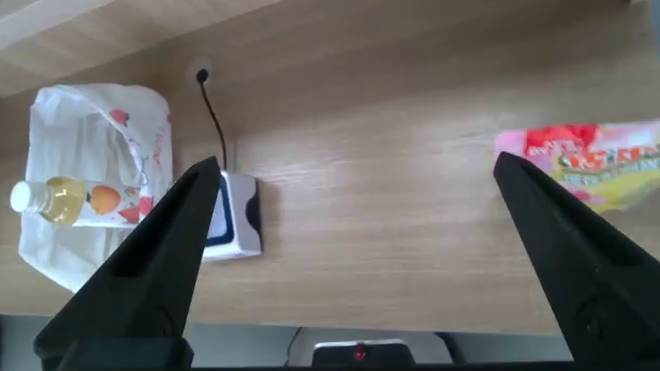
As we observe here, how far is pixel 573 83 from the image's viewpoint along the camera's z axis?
1.296ft

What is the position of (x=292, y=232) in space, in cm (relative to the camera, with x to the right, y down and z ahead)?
(-5.0, 6.2, 47.2)

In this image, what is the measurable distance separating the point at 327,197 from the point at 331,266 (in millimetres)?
89

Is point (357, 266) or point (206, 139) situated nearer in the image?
point (357, 266)

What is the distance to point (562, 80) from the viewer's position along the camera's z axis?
399 millimetres

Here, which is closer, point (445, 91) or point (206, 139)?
point (445, 91)

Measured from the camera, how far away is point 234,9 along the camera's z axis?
541 millimetres

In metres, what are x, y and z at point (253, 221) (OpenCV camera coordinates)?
(-0.105, 0.049, 0.482)

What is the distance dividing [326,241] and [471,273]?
0.175 meters

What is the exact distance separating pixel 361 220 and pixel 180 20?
43.1 centimetres

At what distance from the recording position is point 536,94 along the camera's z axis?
1.330 ft

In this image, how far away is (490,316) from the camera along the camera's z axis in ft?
1.237

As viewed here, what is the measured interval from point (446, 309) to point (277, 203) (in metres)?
0.252

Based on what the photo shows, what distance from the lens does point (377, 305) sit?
0.419 m

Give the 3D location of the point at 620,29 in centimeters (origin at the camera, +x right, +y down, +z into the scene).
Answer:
(32.4, -17.4, 39.0)

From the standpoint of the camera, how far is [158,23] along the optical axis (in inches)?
22.15

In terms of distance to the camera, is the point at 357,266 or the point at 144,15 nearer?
the point at 357,266

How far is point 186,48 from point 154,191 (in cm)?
27.5

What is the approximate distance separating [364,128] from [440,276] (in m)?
0.207

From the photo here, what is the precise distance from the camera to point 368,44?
0.485 m

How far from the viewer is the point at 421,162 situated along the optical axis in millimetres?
433
